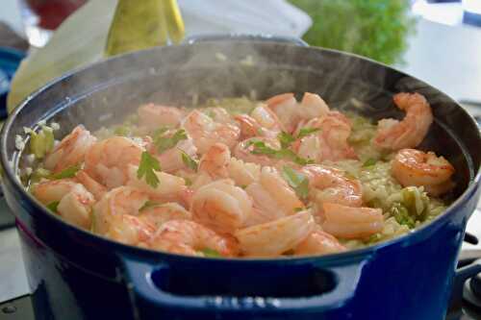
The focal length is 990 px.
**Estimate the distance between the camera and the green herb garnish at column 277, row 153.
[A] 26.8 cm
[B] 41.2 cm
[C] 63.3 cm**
C

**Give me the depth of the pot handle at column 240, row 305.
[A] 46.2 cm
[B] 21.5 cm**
A

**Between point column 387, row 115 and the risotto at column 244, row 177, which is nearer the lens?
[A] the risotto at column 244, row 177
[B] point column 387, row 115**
A

